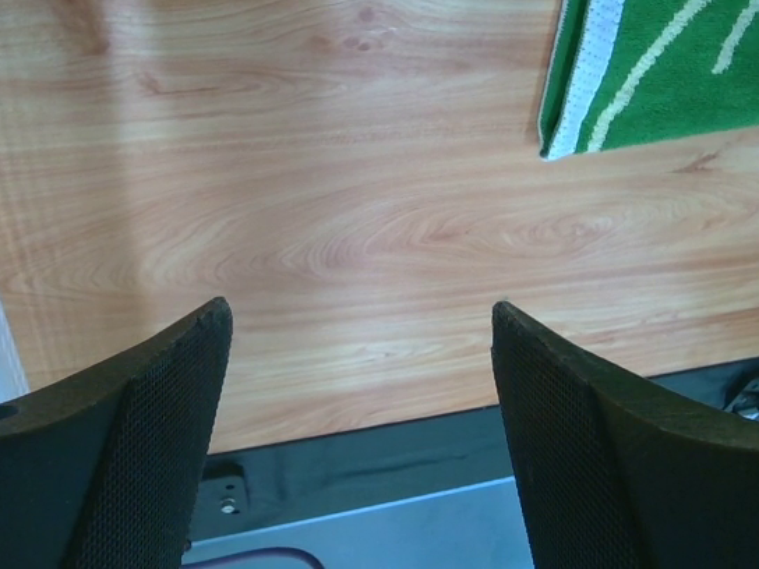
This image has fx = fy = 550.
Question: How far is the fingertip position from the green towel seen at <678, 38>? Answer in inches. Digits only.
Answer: 6.8

